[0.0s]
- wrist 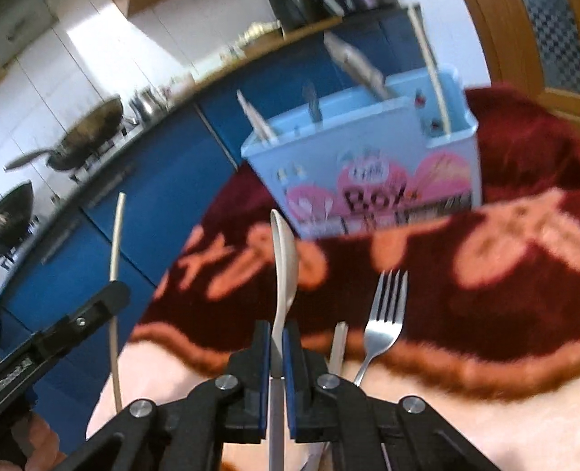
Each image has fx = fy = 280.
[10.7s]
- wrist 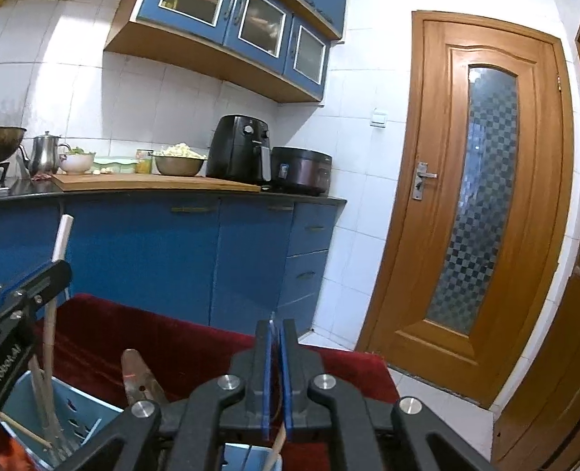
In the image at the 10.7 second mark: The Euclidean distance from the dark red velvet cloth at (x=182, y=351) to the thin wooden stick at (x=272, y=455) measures 27.3 cm.
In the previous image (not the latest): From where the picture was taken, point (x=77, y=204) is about 52.1 cm away.
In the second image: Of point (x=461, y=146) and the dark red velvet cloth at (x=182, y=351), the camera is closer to the dark red velvet cloth at (x=182, y=351).
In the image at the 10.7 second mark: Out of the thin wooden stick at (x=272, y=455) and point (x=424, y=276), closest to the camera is the thin wooden stick at (x=272, y=455).
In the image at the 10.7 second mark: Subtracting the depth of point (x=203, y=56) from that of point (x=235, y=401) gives -85.6 cm.
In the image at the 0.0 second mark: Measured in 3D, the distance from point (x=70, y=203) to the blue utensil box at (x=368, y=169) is 65.3 cm.
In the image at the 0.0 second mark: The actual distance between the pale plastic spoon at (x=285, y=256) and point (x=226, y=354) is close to 12.4 cm.
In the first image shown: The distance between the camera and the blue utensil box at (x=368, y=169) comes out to 20.3 cm.
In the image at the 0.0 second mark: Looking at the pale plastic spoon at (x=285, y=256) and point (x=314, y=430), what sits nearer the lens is point (x=314, y=430).
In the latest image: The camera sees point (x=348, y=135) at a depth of 138.9 cm.
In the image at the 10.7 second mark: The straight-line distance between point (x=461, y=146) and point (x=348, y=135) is 58.8 cm.
